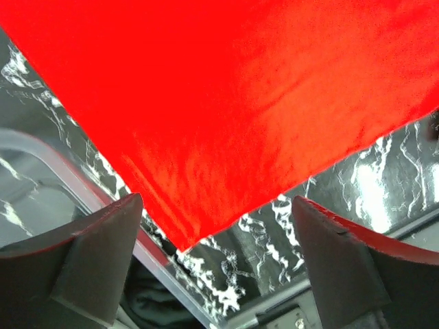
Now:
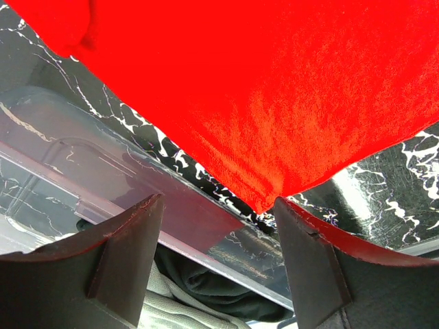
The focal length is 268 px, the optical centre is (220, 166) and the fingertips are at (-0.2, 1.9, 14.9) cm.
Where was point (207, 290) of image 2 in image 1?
[147, 311]
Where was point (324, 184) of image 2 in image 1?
[228, 229]
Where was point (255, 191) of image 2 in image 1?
[181, 232]
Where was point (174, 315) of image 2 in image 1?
out of view
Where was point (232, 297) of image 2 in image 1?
[162, 324]
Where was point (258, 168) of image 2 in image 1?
[185, 214]
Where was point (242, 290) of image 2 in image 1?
[172, 318]
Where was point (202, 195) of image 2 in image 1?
[145, 231]
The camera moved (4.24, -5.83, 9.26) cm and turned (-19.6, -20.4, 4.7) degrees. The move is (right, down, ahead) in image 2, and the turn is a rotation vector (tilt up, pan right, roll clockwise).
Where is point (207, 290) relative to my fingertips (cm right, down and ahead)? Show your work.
Same point in image 1: (147, 311)
Lens distortion: small
With the camera's turn undone = (147, 311) rotated by (19.6, 20.4, -4.7) degrees = (255, 206)
Parallax in y = 206 - 290 = -84 px
Pixels from centre = 206 - 166 = 40 px
Depth = (focal length * move down - pixels from centre * move ahead) / parallax = (268 * (-5.83) - 40 * 9.26) / (-84) = (-1562.44 - 370.4) / (-84) = -1932.84 / (-84) = 23.0 cm
Right of the camera = (x - centre x) * depth / focal length = (207 - 220) * 23.0 / 268 = -1.1 cm
Down from the camera = (y - centre y) * depth / focal length = (290 - 166) * 23.0 / 268 = 10.6 cm
From the fingertips = (right, down, depth) - fingertips = (-1.1, 10.6, 23.0) - (-0.2, 1.9, 14.9) = (-0.9, 8.7, 8.1) cm
Between the fingers? no
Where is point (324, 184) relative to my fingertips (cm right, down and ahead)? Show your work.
Same point in image 1: (228, 229)
Lens distortion: small
With the camera's turn undone = (228, 229) rotated by (19.6, 20.4, -4.7) degrees = (330, 131)
Parallax in y = 131 - 184 = -53 px
Pixels from centre = 131 - 166 = -35 px
Depth = (focal length * move down - pixels from centre * move ahead) / parallax = (268 * (-5.83) - (-35) * 9.26) / (-53) = (-1562.44 - (-324.1)) / (-53) = -1238.34 / (-53) = 23.4 cm
Right of the camera = (x - centre x) * depth / focal length = (324 - 220) * 23.4 / 268 = 9.1 cm
Down from the camera = (y - centre y) * depth / focal length = (184 - 166) * 23.4 / 268 = 1.6 cm
From the fingertips = (right, down, depth) - fingertips = (9.1, 1.6, 23.4) - (-0.2, 1.9, 14.9) = (9.3, -0.3, 8.5) cm
Between the fingers? no
